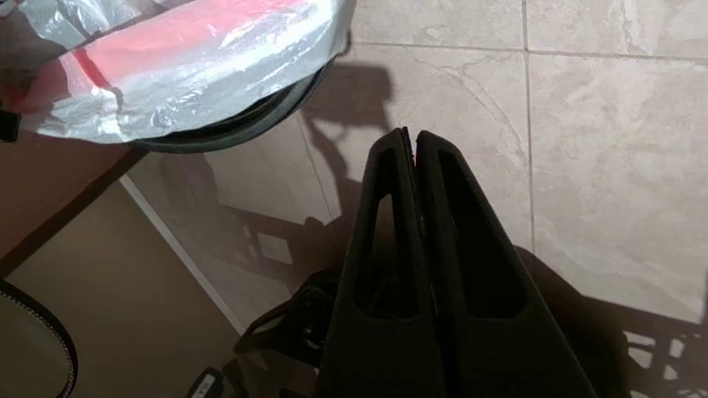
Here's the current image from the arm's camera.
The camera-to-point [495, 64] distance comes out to 53 centimetres.
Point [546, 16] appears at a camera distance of 48 centimetres.
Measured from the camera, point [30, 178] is 76 centimetres away.
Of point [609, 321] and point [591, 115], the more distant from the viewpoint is point [609, 321].
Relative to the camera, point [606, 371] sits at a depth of 71 centimetres.
